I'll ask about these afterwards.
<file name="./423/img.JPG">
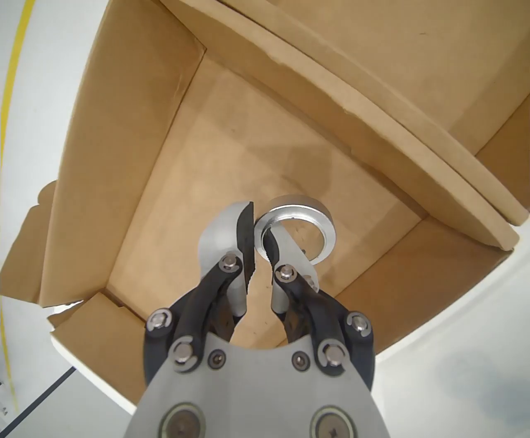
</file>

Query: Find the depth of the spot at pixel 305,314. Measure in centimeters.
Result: Approx. 7.3 centimeters.
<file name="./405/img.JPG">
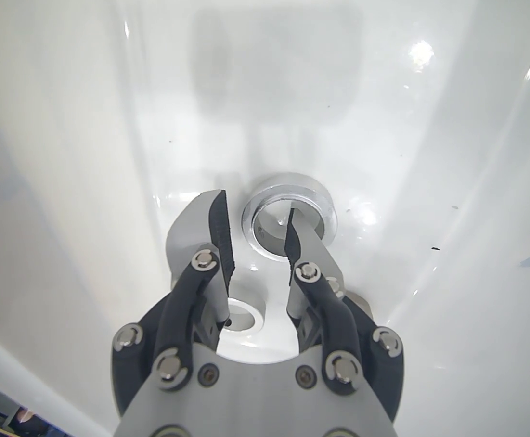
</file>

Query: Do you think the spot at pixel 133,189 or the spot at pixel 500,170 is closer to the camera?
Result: The spot at pixel 500,170.
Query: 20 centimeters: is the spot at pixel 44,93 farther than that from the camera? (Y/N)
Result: N.
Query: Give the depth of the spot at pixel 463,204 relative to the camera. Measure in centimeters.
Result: Approx. 11.8 centimeters.
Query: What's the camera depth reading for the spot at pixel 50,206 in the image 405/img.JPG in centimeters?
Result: Approx. 15.2 centimeters.
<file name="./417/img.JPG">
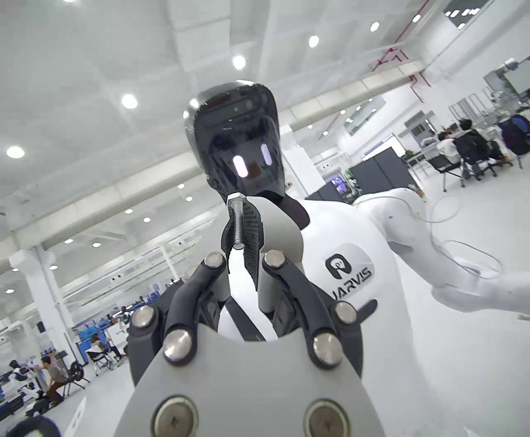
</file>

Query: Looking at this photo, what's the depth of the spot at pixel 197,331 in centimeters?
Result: Approx. 6.3 centimeters.
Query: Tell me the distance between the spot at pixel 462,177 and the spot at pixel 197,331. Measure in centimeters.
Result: Approx. 411.3 centimeters.
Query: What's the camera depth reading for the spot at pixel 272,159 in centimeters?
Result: Approx. 34.2 centimeters.
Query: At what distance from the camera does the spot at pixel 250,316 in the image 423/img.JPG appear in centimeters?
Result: Approx. 20.2 centimeters.
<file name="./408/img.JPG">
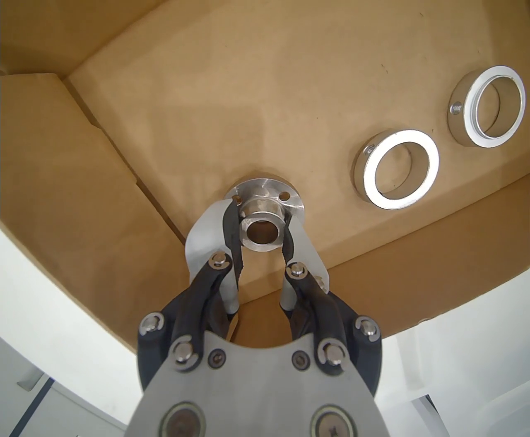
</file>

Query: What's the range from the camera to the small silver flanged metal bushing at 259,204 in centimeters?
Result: Approx. 12.4 centimeters.
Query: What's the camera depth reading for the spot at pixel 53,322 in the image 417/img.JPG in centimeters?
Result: Approx. 400.0 centimeters.
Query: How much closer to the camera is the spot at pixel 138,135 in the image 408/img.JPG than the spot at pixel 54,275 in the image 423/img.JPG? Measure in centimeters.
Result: 6.1 centimeters.
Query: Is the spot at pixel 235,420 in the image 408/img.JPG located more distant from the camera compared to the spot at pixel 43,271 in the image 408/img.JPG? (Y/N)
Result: N.
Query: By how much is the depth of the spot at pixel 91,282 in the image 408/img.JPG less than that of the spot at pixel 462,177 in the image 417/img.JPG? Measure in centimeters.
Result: 258.7 centimeters.
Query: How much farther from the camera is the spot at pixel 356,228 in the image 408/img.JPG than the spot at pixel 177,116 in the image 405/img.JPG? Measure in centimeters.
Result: 4.0 centimeters.
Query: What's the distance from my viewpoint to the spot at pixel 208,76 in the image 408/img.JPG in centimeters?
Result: Approx. 11.1 centimeters.
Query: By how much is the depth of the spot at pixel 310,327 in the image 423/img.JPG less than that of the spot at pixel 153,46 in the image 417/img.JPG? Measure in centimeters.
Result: 245.4 centimeters.
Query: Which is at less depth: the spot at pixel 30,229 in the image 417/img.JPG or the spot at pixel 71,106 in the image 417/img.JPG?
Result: The spot at pixel 71,106 in the image 417/img.JPG.
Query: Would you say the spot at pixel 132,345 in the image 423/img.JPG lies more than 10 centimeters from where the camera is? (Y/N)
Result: Y.
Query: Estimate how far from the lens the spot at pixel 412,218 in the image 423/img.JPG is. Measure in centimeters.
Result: Approx. 14.1 centimeters.
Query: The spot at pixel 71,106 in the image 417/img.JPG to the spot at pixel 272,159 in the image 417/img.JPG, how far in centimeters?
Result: Approx. 374.5 centimeters.
